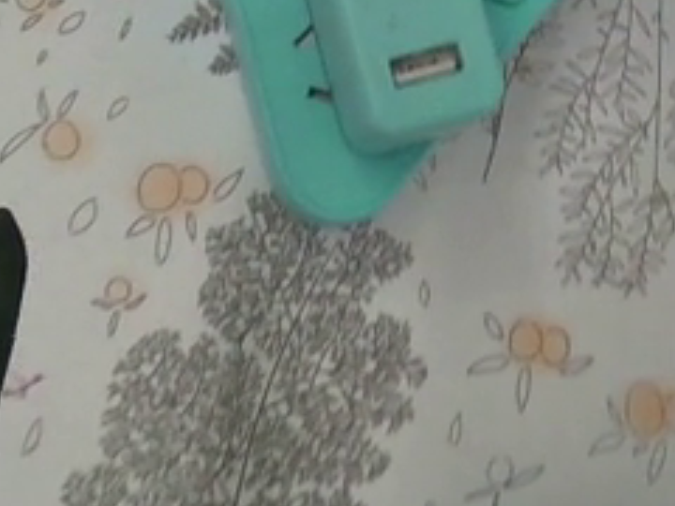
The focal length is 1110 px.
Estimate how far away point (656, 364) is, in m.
0.282
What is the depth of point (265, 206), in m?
0.258
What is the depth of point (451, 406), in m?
0.265
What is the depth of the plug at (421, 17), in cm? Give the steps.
Actual size ≈ 3.1 cm
Edges: (320, 45), (483, 1)
Size in the image = √((483 − 320)² + (45 − 1)²) = 169 px
Depth = focal length × actual size ÷ size in the image = 1110 × 3.1 ÷ 169 = 20.4 cm
